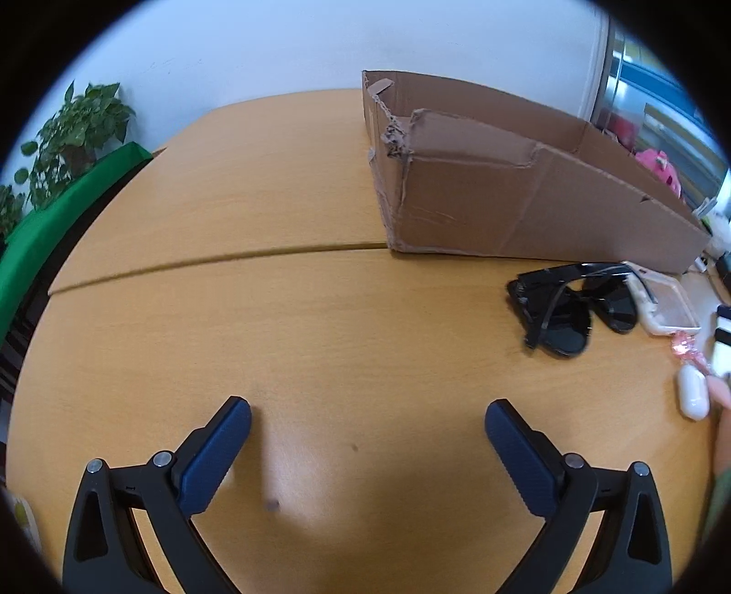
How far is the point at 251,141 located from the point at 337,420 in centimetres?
41.8

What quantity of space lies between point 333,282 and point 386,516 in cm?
13.7

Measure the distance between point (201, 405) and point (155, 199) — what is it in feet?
0.954

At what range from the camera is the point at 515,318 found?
0.530 ft

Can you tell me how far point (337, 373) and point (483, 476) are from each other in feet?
0.292

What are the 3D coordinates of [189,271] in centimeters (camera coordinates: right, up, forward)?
(-13.5, 3.5, 18.2)

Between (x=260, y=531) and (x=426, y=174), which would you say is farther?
(x=426, y=174)

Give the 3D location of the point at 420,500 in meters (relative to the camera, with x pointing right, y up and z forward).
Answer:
(0.023, -0.080, 0.102)

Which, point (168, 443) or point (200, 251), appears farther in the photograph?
point (200, 251)

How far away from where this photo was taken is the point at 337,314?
0.162 m

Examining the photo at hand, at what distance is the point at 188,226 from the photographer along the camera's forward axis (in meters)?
0.215

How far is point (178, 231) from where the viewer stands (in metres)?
0.211

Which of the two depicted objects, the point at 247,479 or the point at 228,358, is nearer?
the point at 247,479

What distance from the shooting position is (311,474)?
4.27 inches

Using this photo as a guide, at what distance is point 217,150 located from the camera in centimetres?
33.6

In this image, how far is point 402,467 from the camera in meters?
0.112

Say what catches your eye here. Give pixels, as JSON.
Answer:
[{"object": "small white earbud case", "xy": [692, 393]}, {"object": "pink pen", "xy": [685, 350]}, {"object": "shallow open cardboard box", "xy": [526, 192]}, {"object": "potted plant", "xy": [78, 133]}]

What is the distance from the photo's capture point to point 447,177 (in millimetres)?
128
